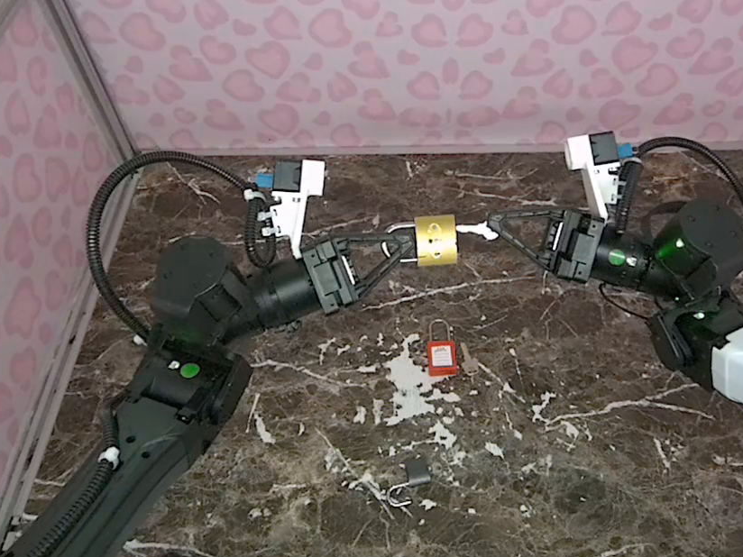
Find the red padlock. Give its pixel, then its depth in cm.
(444, 357), 94.9 cm
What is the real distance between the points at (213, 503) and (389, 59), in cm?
70.8
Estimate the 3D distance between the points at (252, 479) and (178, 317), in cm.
43.8
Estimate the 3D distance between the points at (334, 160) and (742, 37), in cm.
71.5
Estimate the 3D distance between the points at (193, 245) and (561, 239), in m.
0.337
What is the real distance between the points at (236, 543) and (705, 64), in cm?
100.5
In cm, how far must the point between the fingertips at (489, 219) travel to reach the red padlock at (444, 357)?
33.8
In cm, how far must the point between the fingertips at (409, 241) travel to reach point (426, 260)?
2.4
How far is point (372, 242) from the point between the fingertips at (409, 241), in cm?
3.8
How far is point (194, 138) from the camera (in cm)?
125.6
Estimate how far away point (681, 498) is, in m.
0.843
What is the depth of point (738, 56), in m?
1.122
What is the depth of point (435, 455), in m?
0.879
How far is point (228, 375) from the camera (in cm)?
56.3
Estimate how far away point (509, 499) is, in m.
0.843
